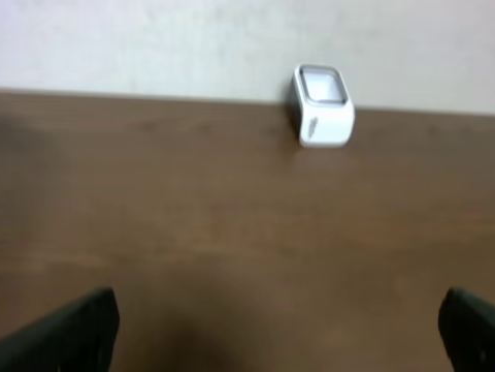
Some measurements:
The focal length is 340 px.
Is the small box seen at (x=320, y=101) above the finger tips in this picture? yep
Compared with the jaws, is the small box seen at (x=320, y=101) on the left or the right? right
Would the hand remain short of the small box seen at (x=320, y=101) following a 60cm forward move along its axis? nope
